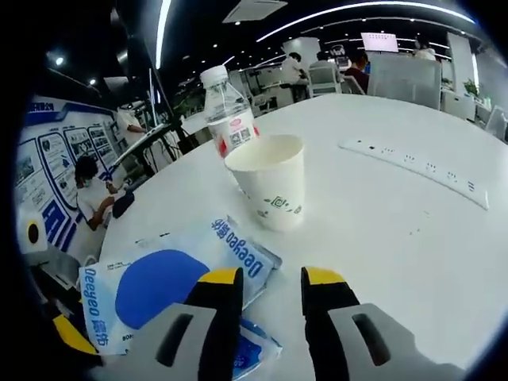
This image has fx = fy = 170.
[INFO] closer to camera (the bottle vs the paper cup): paper cup
